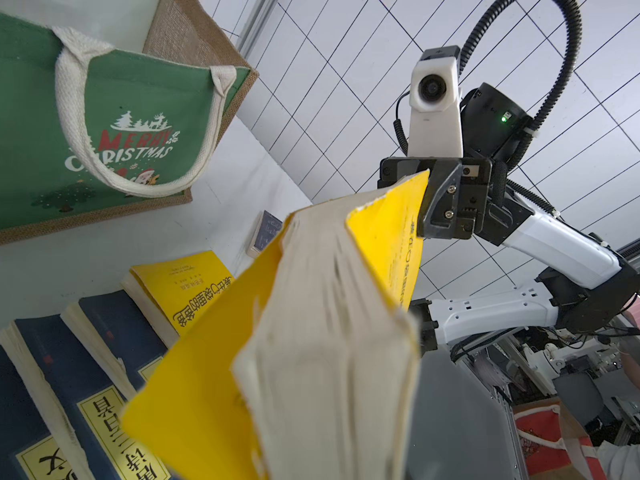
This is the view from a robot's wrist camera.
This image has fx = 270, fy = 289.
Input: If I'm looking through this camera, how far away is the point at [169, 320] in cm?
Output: 29.7cm
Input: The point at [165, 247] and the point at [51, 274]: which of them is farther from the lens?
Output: the point at [165, 247]
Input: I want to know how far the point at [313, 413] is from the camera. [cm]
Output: 4.9cm
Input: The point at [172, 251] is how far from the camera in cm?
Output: 40.4cm
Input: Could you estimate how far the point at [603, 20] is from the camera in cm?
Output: 47.9cm
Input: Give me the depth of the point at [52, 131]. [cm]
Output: 23.5cm
